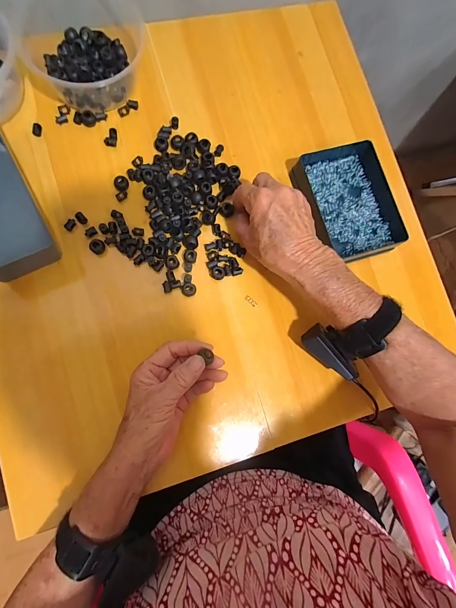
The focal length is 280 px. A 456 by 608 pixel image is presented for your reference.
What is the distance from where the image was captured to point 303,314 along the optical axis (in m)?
0.369

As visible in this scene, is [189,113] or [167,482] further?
[189,113]

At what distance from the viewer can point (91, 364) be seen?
30.8 cm

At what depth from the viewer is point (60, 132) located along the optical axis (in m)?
0.363

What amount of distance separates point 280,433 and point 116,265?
0.944 ft

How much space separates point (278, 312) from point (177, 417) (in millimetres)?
179

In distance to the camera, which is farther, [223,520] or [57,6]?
[57,6]

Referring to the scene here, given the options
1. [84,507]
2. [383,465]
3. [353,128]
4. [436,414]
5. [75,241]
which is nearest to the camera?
[84,507]

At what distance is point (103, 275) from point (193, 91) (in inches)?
11.46

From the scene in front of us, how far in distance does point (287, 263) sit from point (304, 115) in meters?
0.270

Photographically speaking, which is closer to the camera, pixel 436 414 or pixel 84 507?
pixel 84 507

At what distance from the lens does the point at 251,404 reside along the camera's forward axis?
0.334 metres

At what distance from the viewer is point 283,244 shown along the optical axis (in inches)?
11.57

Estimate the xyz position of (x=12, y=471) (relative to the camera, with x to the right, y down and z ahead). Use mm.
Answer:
(-234, 183, 272)

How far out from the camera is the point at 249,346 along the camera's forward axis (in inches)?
13.75

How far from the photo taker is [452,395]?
252mm

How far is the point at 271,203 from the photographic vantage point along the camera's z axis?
0.967 feet

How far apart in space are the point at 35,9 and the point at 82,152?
0.169 metres

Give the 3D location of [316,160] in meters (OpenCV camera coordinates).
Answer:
(0.119, -0.193, 0.409)

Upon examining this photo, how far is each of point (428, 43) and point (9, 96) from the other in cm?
78.1

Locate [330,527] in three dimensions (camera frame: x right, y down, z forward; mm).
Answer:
(94, 207, 248)

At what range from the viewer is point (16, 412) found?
0.283 metres

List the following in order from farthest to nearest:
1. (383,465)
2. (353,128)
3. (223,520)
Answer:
(353,128), (383,465), (223,520)
